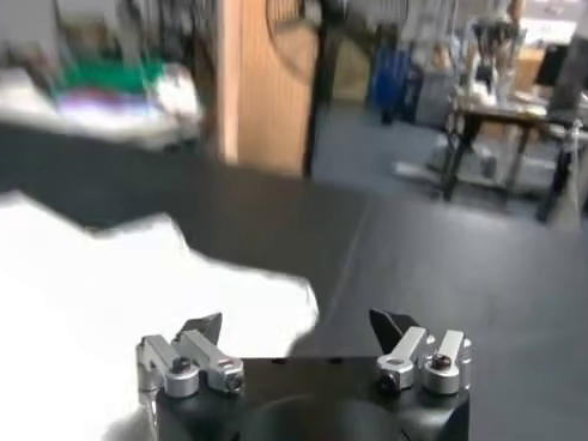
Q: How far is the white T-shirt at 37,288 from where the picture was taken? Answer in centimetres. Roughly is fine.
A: ~30 centimetres
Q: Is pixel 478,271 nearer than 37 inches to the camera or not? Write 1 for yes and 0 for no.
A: 1
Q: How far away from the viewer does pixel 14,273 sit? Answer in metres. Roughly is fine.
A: ~0.31 metres
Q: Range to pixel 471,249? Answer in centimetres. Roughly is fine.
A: ~43 centimetres
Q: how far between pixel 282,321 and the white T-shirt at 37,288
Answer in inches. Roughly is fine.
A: ~8 inches
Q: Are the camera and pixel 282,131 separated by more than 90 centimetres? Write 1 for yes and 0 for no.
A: 1
